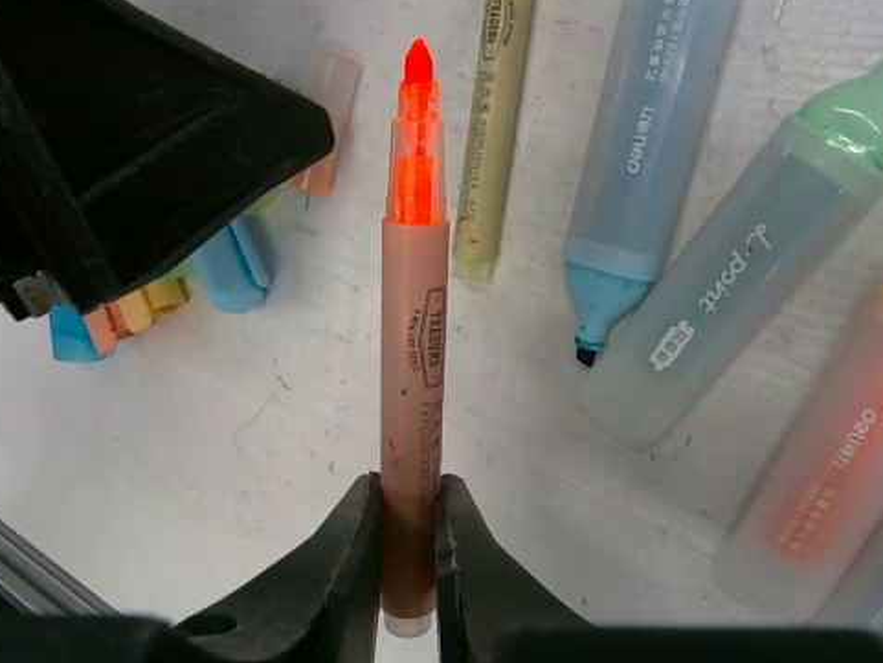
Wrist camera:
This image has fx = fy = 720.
### width check, the bare-tipped orange pen @ (415, 235) vs 0.025 m: is it wider
Answer yes or no.
No

### What would a ruler say the bare-tipped orange pen @ (415, 235) is, lengthwise?
0.105 m

